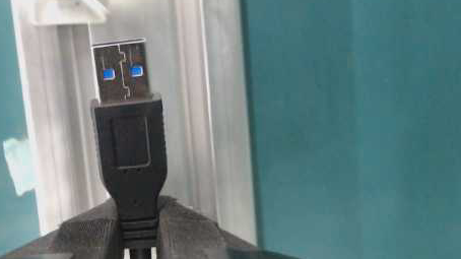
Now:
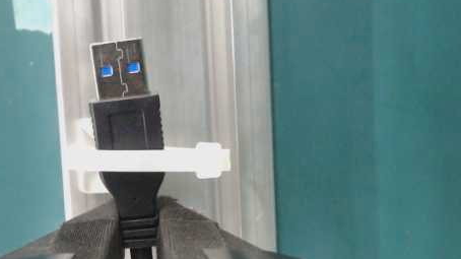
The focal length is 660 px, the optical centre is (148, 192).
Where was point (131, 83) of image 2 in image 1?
moved
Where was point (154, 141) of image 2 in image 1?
moved
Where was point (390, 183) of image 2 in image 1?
[368, 22]
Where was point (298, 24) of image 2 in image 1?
out of view
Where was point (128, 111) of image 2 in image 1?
moved
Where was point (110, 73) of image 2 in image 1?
moved
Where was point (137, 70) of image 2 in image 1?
moved
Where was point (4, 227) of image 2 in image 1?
out of view
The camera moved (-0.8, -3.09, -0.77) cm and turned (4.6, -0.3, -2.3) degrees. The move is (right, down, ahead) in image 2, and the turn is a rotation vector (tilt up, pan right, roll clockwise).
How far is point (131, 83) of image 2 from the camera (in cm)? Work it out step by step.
Match in image 1: it moved, so can't triangulate
Depth by eye ≈ 14.9 cm
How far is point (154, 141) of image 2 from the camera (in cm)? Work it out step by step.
Match in image 1: it moved, so can't triangulate
Depth by eye ≈ 14.7 cm
